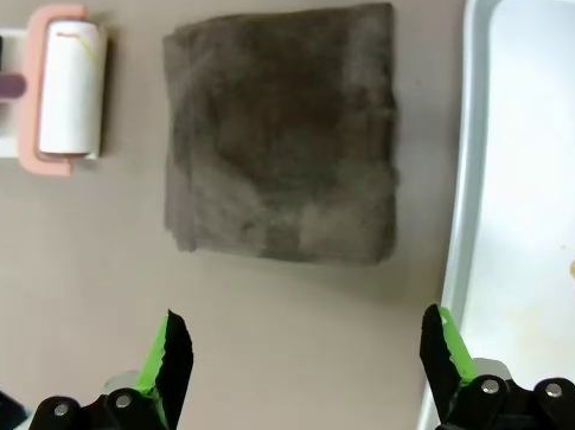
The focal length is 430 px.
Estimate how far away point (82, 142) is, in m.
0.32
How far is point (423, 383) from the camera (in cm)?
27.1
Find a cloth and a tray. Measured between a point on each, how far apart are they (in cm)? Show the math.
Cloth: at (281, 172), depth ≈ 29.6 cm
Tray: at (563, 177), depth ≈ 21.8 cm
Offset in the image plane ≈ 16.7 cm
Depth offset = 29.6 − 21.8 = 7.8 cm
Total distance = √(offset in the image plane² + depth offset²) = √(16.7² + 7.8²) = 18.4 cm
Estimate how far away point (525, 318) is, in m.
0.23
